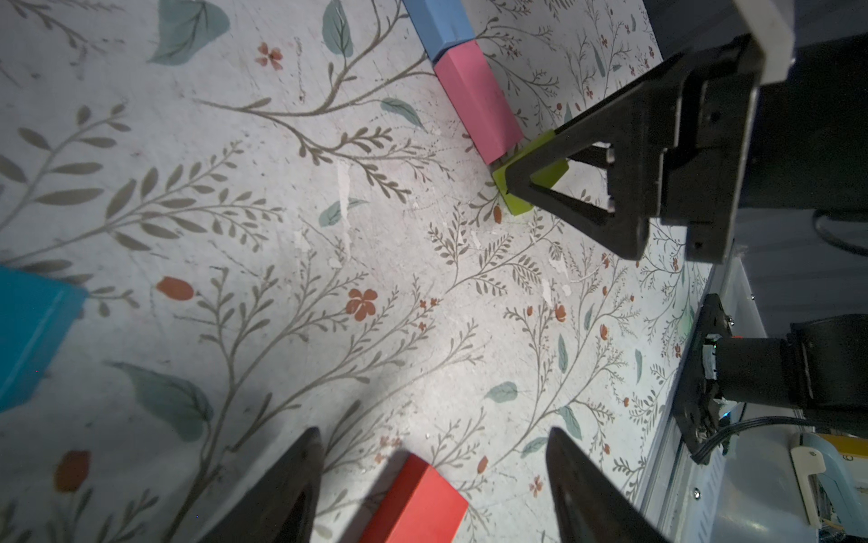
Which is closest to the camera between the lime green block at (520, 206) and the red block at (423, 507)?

red block

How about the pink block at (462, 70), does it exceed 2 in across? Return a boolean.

False

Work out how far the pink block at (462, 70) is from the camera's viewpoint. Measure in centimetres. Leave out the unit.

16.8

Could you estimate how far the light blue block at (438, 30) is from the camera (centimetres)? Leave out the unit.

16.3

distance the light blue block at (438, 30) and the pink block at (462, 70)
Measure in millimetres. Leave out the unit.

22

